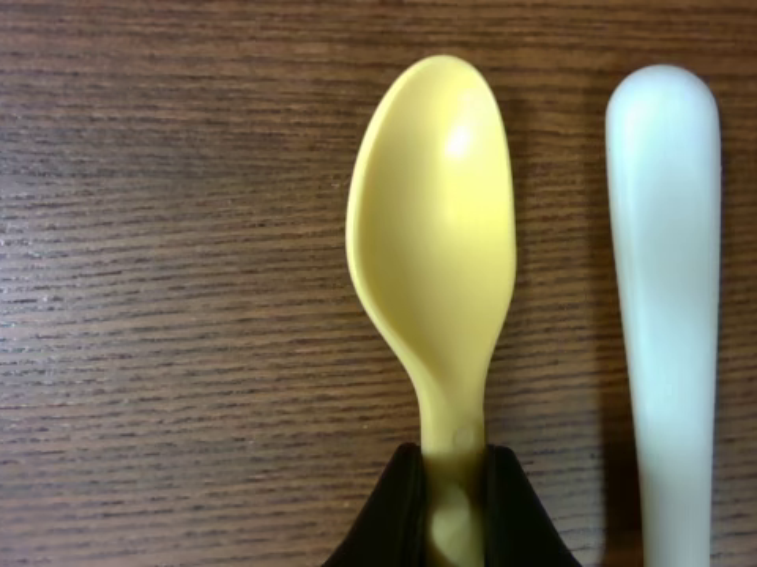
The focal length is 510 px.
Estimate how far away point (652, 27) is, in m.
0.10
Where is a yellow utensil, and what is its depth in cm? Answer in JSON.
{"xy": [431, 244], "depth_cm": 9.1}
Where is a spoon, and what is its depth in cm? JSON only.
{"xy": [663, 128], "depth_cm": 9.5}
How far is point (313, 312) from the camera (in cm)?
9.9
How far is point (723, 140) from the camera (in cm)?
10.7
